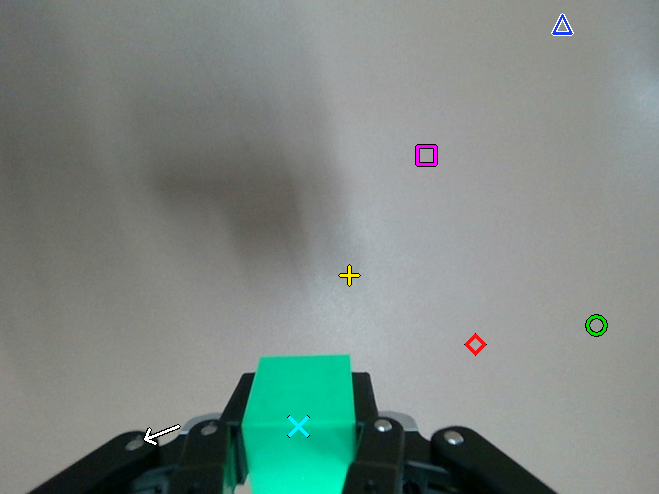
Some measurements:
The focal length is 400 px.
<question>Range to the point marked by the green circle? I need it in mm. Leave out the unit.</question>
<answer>313</answer>
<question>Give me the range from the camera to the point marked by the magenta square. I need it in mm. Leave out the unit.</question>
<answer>287</answer>
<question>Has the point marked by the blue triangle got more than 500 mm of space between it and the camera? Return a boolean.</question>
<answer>false</answer>
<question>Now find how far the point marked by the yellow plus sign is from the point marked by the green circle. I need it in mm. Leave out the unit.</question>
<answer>202</answer>
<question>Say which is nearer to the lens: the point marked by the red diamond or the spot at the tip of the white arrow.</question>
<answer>spot at the tip of the white arrow</answer>
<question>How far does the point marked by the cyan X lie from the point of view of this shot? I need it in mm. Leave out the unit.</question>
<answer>115</answer>
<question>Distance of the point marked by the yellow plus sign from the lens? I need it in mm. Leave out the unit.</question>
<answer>294</answer>
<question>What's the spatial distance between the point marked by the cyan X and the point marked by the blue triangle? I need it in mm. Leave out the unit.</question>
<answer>321</answer>
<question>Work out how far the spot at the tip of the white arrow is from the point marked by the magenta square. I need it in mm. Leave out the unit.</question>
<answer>245</answer>
